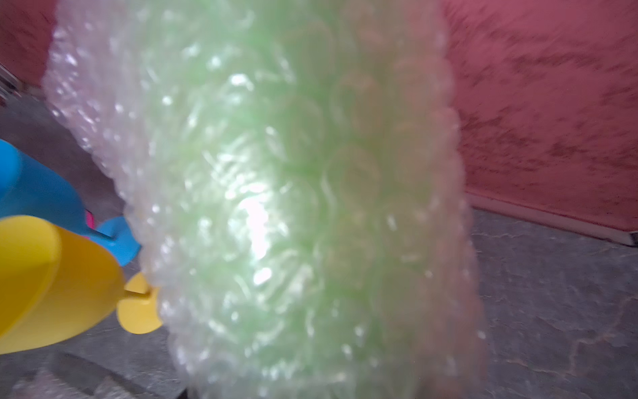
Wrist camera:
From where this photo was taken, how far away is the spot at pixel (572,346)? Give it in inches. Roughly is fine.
12
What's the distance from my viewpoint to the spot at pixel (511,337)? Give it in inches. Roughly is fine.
12
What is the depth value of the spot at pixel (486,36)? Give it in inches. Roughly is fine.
8
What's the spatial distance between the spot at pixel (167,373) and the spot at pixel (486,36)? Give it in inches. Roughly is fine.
18
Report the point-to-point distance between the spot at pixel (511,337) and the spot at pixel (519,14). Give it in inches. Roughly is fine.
13
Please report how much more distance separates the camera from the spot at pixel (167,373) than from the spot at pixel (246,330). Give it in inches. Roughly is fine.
9
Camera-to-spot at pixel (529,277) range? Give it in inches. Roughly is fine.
13
